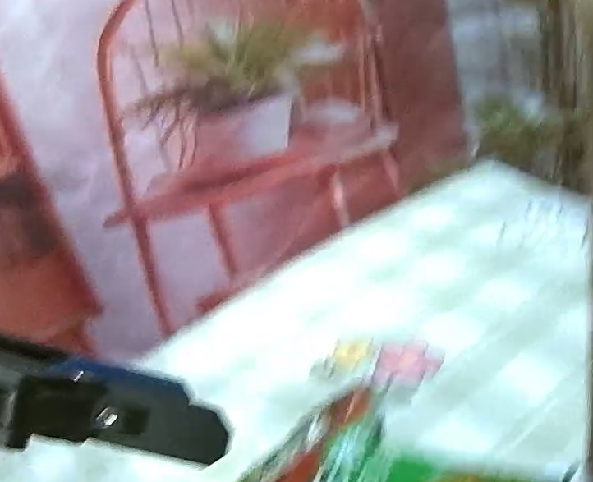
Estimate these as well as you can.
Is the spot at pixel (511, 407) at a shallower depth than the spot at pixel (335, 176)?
yes
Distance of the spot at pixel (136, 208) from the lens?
0.954m
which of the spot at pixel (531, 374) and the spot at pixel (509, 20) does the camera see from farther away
the spot at pixel (509, 20)
